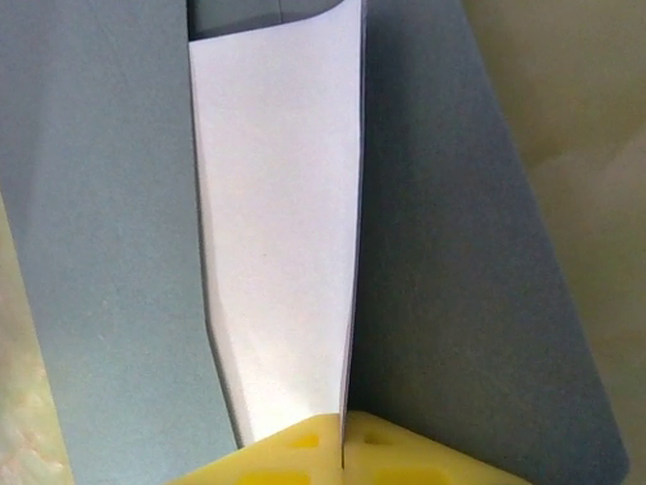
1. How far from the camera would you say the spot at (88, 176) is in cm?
13.2 centimeters.
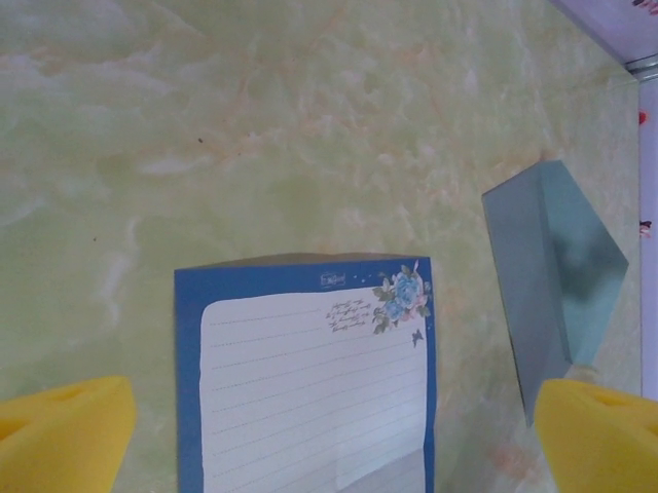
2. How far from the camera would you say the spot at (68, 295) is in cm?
14.1 centimeters.
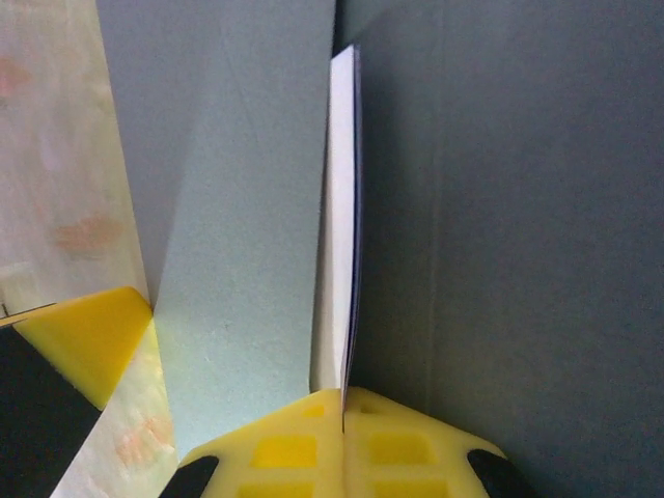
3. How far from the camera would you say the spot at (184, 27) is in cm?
9.9 centimeters.
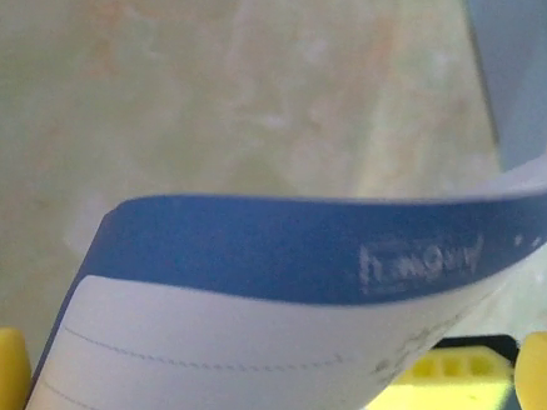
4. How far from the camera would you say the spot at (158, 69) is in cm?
13.2 centimeters.
